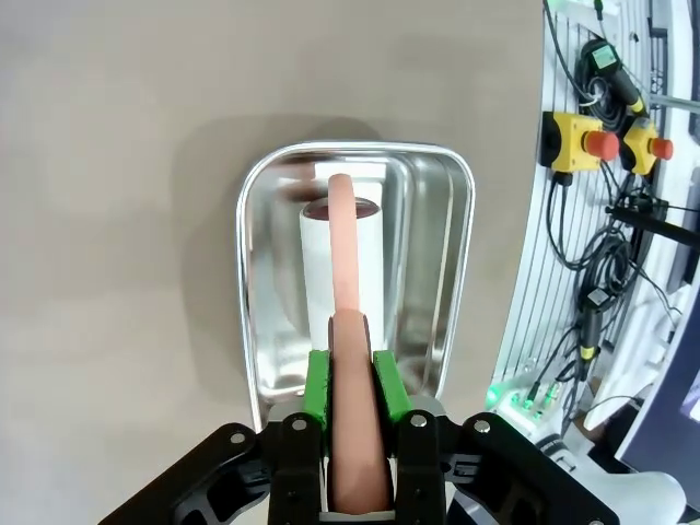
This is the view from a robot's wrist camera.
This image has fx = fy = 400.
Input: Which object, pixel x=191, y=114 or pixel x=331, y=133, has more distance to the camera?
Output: pixel x=331, y=133
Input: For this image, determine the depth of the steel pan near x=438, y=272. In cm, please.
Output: 23.9
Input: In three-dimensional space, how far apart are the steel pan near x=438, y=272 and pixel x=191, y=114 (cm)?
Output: 16.8
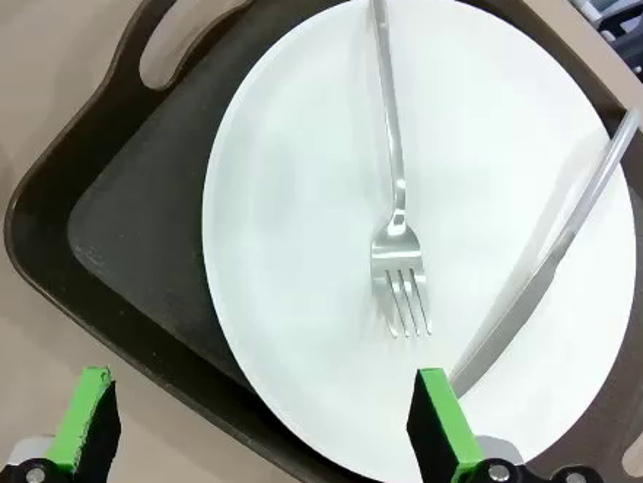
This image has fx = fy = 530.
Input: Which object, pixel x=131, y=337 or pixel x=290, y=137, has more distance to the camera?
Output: pixel x=290, y=137
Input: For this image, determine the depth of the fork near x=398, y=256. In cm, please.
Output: 25.4
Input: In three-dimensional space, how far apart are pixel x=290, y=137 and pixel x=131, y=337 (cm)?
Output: 11.5
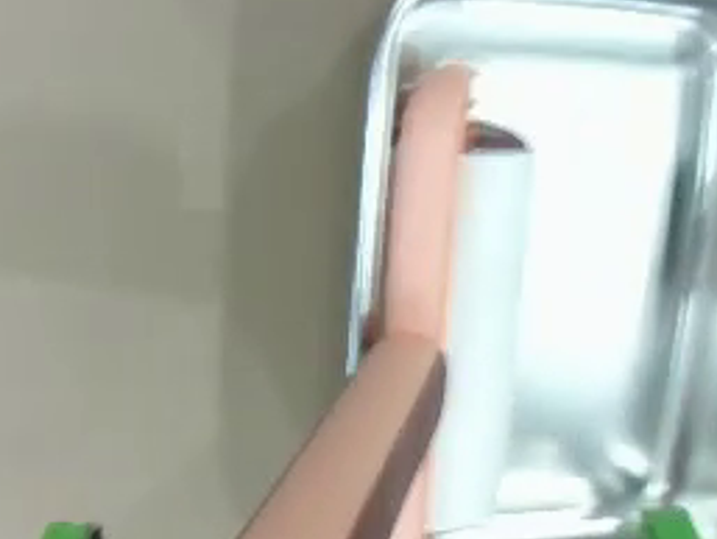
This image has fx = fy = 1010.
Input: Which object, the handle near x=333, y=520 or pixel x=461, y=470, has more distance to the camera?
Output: pixel x=461, y=470
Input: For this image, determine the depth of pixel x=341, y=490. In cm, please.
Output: 15.0
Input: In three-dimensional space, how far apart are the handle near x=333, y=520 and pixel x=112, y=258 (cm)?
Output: 14.7
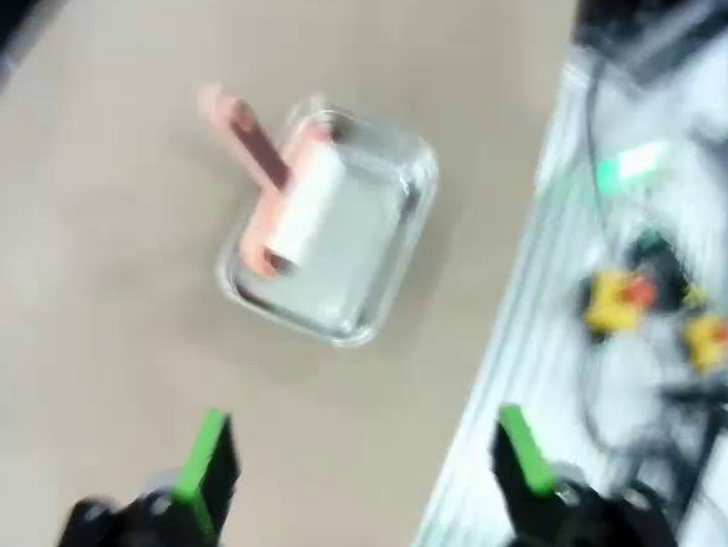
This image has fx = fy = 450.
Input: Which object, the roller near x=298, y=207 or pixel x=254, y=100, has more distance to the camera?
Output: pixel x=254, y=100
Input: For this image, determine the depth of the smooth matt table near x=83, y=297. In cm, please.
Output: 34.6
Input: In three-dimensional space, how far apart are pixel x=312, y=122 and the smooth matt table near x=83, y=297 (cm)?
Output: 25.0
